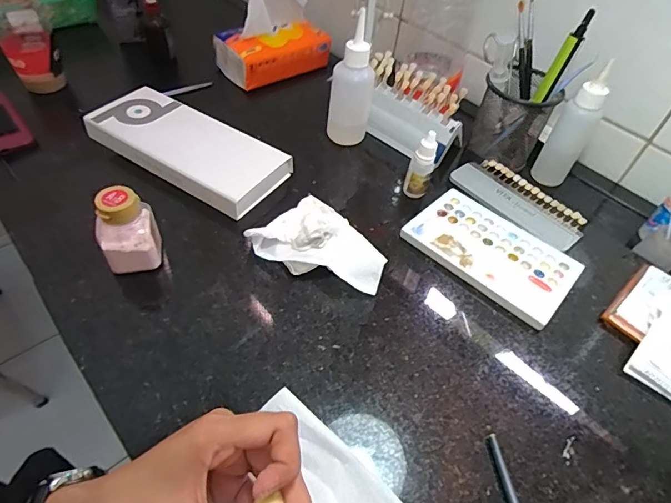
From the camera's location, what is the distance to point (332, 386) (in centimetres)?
32.7

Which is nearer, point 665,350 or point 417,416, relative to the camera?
point 417,416

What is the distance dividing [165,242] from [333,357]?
19.2 cm

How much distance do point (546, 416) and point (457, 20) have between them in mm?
461

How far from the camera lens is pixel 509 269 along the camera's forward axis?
40.7cm

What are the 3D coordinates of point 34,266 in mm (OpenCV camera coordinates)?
(-263, 13, 377)

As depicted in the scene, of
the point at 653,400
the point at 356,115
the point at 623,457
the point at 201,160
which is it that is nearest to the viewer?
the point at 623,457

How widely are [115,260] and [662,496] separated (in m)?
0.45

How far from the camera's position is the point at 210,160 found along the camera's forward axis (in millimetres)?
449

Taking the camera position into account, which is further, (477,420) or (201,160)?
(201,160)

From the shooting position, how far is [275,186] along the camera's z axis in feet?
1.52

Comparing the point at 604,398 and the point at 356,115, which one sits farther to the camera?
the point at 356,115

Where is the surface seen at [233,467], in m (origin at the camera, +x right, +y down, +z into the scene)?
(-0.057, 0.120, 0.240)

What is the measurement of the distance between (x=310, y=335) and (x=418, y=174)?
0.21m

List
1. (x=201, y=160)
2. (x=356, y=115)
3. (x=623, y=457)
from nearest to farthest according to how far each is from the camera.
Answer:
(x=623, y=457) < (x=201, y=160) < (x=356, y=115)

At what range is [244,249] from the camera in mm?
402

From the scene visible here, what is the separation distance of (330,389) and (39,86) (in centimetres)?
67.6

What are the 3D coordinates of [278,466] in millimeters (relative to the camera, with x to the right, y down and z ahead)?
(-29, 108, 216)

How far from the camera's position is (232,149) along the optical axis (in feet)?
1.53

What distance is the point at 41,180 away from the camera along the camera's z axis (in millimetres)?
530

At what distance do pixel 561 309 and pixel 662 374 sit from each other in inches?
3.39

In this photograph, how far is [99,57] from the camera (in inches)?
32.99

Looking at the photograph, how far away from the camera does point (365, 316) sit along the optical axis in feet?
1.22
